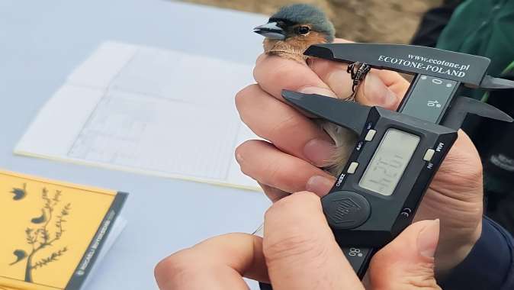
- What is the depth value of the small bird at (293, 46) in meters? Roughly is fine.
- Approximately 0.32 metres.
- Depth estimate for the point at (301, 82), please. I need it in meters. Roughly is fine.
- Approximately 0.28 metres.
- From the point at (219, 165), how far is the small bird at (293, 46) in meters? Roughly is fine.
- Approximately 0.06 metres.
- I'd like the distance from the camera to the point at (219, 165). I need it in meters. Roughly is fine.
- Approximately 0.35 metres.
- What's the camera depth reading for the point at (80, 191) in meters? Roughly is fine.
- Approximately 0.31 metres.
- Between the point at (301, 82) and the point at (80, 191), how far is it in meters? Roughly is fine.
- Approximately 0.09 metres.
